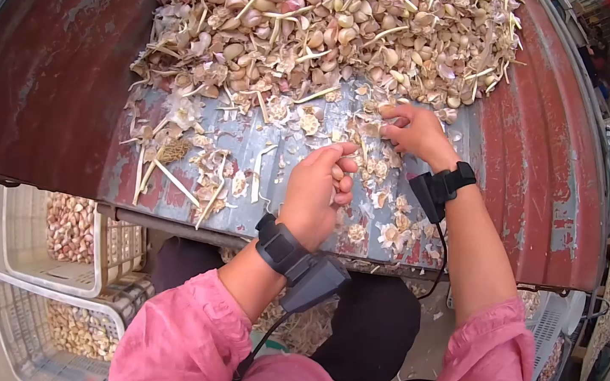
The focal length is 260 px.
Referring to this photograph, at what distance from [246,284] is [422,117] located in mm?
294

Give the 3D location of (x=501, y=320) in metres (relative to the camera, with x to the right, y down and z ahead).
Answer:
(0.206, 0.132, 0.190)

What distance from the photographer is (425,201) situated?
1.091 ft

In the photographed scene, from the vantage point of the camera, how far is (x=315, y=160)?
27.8cm

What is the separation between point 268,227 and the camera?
0.249m

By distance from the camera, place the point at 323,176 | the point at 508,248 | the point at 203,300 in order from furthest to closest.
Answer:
the point at 508,248 → the point at 323,176 → the point at 203,300

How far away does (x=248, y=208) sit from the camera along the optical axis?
0.318 m

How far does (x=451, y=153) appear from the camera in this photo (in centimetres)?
28.4

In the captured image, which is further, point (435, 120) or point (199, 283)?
point (435, 120)

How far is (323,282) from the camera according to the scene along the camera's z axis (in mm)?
230

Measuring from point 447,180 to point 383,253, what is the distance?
5.57 inches

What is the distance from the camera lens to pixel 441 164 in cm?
28.2

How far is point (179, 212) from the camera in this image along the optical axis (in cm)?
29.9

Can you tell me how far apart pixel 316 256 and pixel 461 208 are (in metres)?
0.200

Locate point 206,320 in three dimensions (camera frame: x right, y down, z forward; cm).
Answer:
(-9.6, 12.2, 21.5)

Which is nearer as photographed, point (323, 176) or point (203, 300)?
point (203, 300)

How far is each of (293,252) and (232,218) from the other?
0.109 metres

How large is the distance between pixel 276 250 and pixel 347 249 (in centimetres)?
13.8

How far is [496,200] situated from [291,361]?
0.427 meters

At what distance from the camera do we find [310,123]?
35.4cm

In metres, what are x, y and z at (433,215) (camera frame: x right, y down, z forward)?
(0.175, 0.032, 0.325)

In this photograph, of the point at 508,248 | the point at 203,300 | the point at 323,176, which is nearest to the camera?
the point at 203,300
